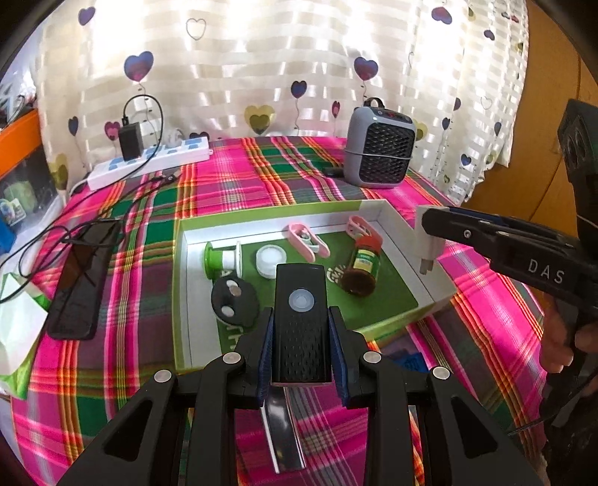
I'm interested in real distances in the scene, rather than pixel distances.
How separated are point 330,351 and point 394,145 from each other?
317mm

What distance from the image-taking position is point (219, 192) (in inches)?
11.51

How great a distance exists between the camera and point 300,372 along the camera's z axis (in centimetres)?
9.3

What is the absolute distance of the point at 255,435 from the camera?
11.7 centimetres

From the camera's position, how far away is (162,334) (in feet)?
0.51

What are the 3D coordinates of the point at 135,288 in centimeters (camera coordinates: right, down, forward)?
(-15.8, 3.4, 18.1)

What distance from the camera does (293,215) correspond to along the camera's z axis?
0.793 feet

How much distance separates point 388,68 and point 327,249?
0.52 meters

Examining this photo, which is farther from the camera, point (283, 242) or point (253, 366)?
point (283, 242)

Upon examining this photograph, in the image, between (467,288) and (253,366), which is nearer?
(253,366)

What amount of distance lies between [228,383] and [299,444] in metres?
0.10

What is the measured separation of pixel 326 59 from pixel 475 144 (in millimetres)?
656

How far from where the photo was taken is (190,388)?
0.204 ft

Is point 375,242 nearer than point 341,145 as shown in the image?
Yes

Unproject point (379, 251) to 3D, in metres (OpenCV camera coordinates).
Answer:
(0.077, -0.002, 0.211)

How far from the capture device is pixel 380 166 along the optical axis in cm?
31.9

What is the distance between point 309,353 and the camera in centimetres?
9.8

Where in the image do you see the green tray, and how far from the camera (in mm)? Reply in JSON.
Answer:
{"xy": [430, 295], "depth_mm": 214}
